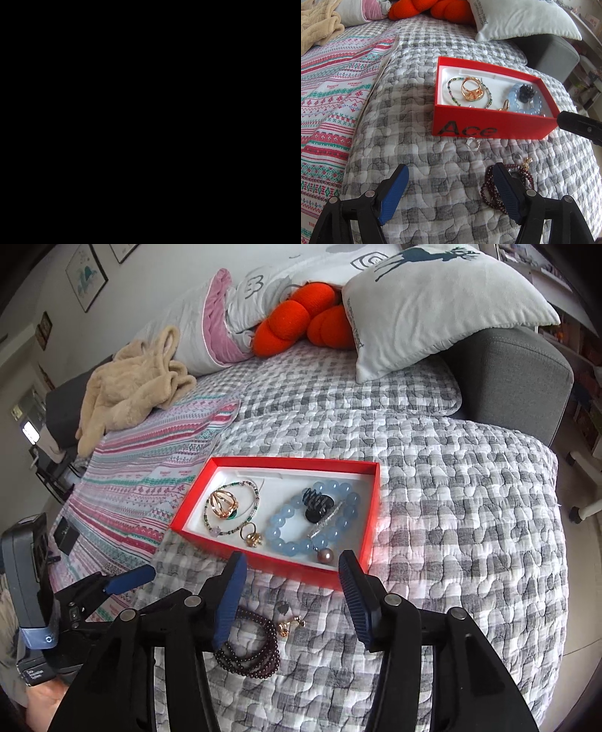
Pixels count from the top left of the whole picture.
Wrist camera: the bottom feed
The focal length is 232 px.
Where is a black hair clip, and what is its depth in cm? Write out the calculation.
Pixel: (316, 504)
Edges: (303, 496), (326, 514)
Apparent span = √((326 − 303)² + (514 − 496)²) = 29 px
Actual span ≈ 2.3 cm
Distance from the camera = focal length × actual span ÷ apparent span = 232 × 2.3 ÷ 29 = 18.4 cm
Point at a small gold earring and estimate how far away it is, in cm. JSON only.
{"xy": [288, 626], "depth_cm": 17.2}
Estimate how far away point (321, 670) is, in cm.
14.3
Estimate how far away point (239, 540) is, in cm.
19.7
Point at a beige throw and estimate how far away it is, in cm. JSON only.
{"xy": [132, 391], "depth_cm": 74.1}
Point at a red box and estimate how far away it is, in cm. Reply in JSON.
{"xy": [188, 514], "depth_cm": 22.2}
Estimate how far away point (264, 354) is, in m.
0.633
